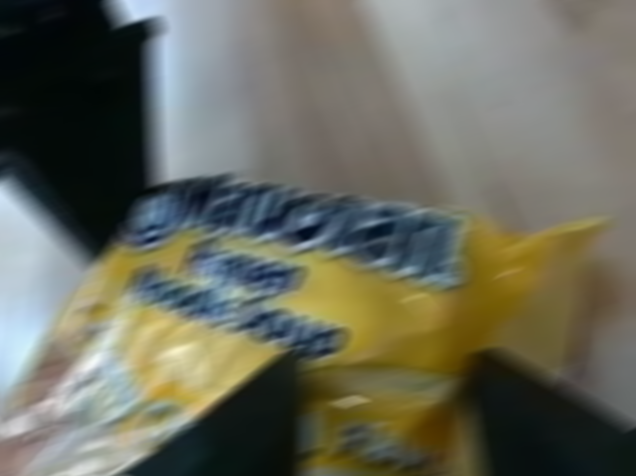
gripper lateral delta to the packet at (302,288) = 1.8 centimeters left.
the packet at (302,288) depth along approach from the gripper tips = 1.4 centimeters.
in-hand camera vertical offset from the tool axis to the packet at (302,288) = 1.2 centimeters up.
